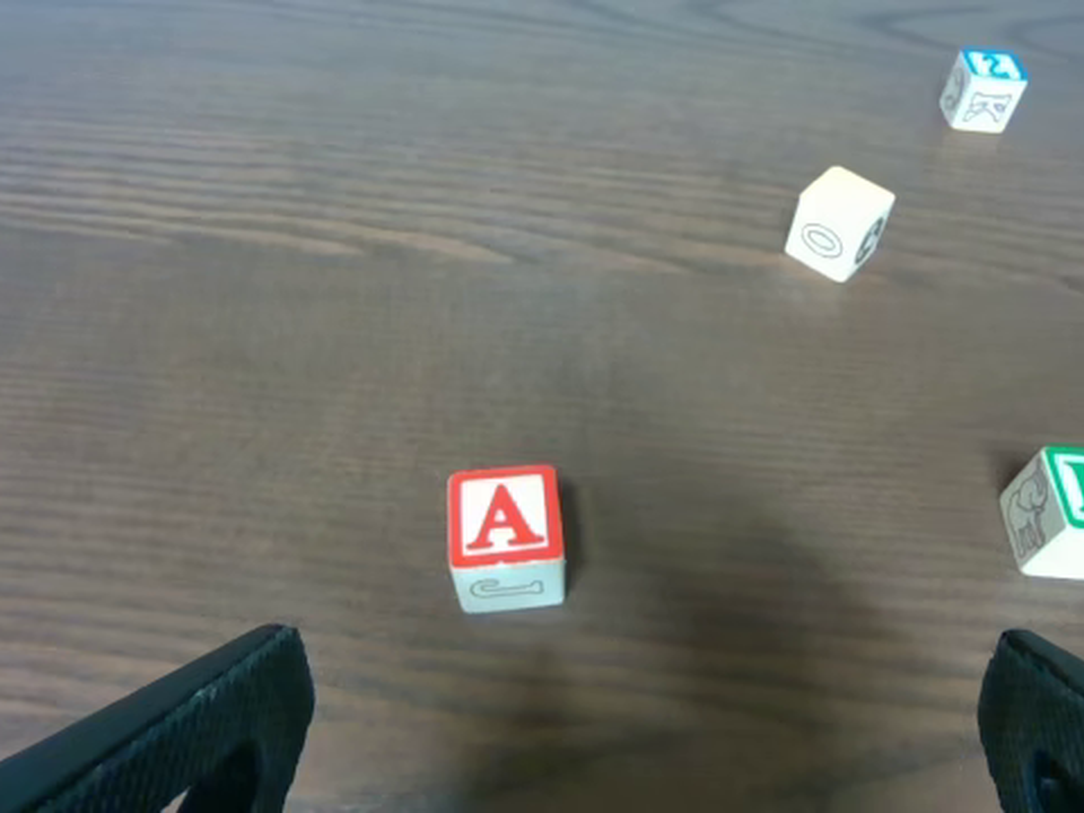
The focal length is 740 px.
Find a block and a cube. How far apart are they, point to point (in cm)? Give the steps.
Block: at (1078, 509), depth ≈ 21.3 cm
Cube: at (843, 211), depth ≈ 29.1 cm
Gap in the image plane ≈ 11.8 cm
Depth gap = 29.1 - 21.3 = 7.8 cm
Straight-line distance = √(gap in the image plane² + depth gap²) = √(11.8² + 7.8²) = 14.1 cm
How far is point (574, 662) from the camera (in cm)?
20.5
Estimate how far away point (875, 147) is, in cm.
37.7
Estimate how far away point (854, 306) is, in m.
0.303
